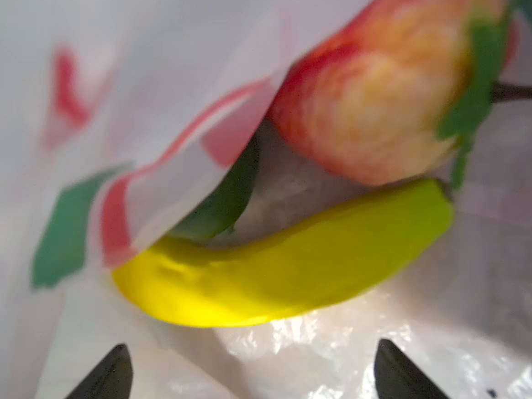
The sideways direction that takes the gripper away from the red fruit at x=373, y=55 is left.
The red fruit at x=373, y=55 is offset from the green leaf at x=529, y=4, in the camera's directions, by 1.9 inches left, 0.7 inches down and 0.3 inches back.
